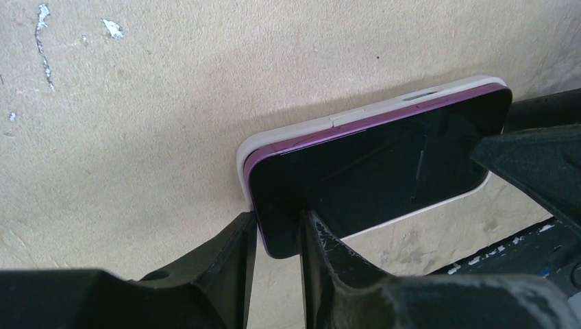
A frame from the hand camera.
TCP lateral offset to the phone case at [356, 118]: right by 4 cm
fingers to the phone case at [356, 118] forward along the gripper's axis: 3 cm
